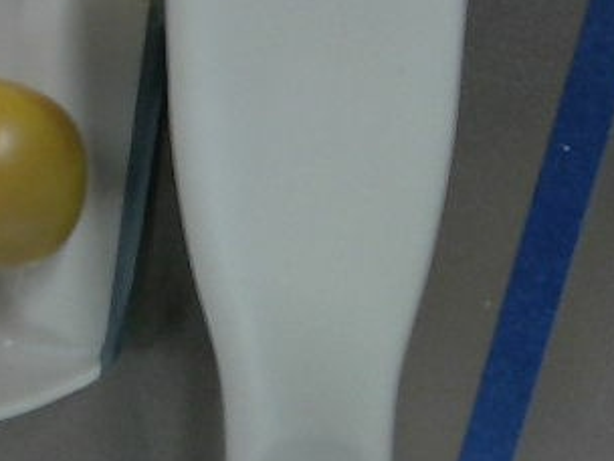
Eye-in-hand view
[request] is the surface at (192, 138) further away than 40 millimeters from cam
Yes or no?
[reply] yes
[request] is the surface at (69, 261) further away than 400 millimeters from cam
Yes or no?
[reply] no
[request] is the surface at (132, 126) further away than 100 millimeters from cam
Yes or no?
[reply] yes
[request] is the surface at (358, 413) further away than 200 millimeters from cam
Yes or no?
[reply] no
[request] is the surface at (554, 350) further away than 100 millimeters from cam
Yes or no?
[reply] yes
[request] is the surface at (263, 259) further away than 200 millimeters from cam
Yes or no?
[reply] no
